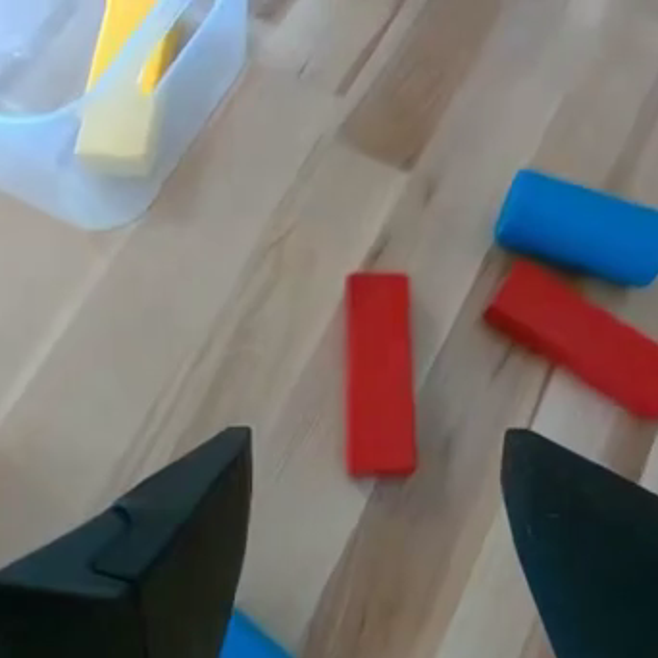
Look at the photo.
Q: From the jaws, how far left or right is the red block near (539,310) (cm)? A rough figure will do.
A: Right: 7 cm
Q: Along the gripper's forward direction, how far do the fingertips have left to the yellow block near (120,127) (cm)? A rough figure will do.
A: Approximately 13 cm
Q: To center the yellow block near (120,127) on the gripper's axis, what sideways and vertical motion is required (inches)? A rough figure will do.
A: Left: 3 in, then up: 2 in
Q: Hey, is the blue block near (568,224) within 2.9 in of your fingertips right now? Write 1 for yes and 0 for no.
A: 0
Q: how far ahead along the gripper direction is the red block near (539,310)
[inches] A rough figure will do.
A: Approximately 5 in
